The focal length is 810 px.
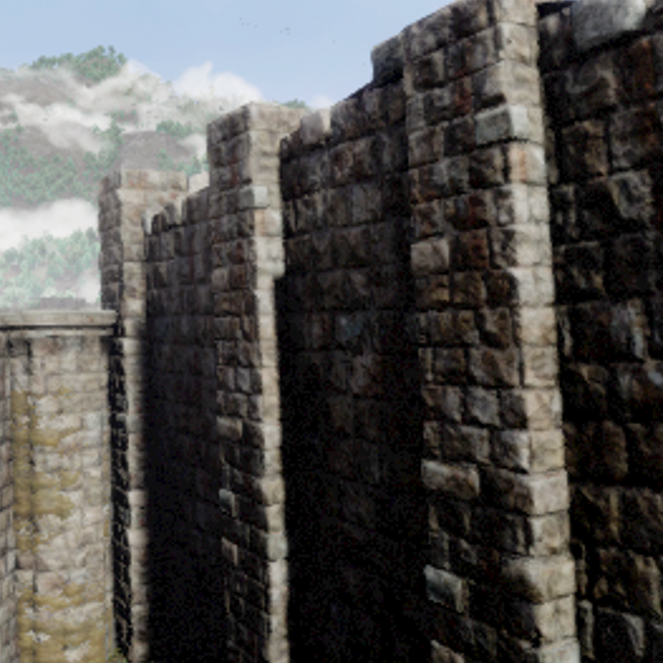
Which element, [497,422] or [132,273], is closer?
[497,422]

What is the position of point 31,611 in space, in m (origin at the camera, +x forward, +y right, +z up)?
(13.73, -5.09, -4.71)

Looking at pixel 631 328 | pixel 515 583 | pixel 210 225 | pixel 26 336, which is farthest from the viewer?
pixel 26 336

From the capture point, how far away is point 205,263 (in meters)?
12.2

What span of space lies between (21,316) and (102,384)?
1962mm

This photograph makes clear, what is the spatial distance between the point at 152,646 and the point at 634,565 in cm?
1046

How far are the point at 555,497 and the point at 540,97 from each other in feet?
10.8

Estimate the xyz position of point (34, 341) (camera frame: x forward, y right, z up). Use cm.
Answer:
(1360, -504, -15)

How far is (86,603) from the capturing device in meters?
14.0

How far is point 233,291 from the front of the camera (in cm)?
1053

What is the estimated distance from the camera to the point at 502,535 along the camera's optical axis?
668cm

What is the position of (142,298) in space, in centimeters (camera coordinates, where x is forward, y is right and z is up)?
(1432, -338, 60)

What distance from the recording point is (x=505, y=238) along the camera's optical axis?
21.5 feet

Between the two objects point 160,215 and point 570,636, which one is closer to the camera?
point 570,636

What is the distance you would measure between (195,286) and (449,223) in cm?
628

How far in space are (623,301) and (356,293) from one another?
3415mm

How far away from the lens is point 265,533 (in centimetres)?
996

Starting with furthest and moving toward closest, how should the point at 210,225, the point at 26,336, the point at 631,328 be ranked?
the point at 26,336 > the point at 210,225 > the point at 631,328

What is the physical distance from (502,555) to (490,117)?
3601mm

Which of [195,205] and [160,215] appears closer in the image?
[195,205]

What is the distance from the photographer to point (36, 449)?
44.6 feet

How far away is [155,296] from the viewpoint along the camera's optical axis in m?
14.0

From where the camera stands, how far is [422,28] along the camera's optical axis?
23.9 ft
